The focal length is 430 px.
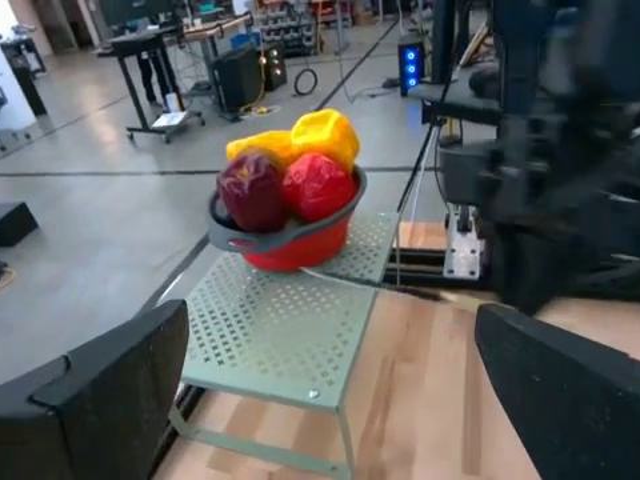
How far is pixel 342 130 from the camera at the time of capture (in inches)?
20.04

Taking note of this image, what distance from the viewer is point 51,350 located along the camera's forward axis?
1962mm

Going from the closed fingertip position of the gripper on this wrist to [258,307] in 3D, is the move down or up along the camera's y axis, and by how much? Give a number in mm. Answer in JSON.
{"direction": "down", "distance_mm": 54}

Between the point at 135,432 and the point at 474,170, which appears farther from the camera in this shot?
the point at 474,170

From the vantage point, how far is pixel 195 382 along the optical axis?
40.2 cm

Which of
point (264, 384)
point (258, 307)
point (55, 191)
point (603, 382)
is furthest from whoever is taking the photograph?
point (55, 191)

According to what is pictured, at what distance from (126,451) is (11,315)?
107.53 inches

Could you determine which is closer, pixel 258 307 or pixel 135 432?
pixel 135 432

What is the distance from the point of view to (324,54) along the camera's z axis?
18.466 ft

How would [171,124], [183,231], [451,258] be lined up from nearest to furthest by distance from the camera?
[451,258] < [183,231] < [171,124]

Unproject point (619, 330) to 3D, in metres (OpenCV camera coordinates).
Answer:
(0.368, 0.111, 0.549)

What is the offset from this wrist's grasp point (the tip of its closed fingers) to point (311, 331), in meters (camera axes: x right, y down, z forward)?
(-0.013, 0.071, 0.322)

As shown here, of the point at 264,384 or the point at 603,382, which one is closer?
the point at 603,382

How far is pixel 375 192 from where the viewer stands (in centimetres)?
278.4

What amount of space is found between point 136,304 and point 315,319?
195.9 centimetres

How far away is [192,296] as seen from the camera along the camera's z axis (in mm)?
502

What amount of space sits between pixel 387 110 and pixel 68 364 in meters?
4.182

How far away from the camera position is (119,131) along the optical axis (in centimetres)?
461.5

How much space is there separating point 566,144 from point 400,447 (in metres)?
0.341

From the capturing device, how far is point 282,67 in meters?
4.908

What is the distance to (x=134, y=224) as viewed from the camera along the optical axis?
286.9 centimetres

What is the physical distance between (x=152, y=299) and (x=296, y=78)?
361.9 cm

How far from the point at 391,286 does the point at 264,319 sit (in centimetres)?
27.5

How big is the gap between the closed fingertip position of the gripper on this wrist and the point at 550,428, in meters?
0.050

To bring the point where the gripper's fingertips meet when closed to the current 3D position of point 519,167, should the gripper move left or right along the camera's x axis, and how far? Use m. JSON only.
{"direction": "right", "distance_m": 0.116}

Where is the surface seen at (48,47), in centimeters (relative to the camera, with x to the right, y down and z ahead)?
(-371.5, -263.9, 566.2)

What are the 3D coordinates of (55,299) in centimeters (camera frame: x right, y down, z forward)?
(-147.0, 32.9, 229.5)
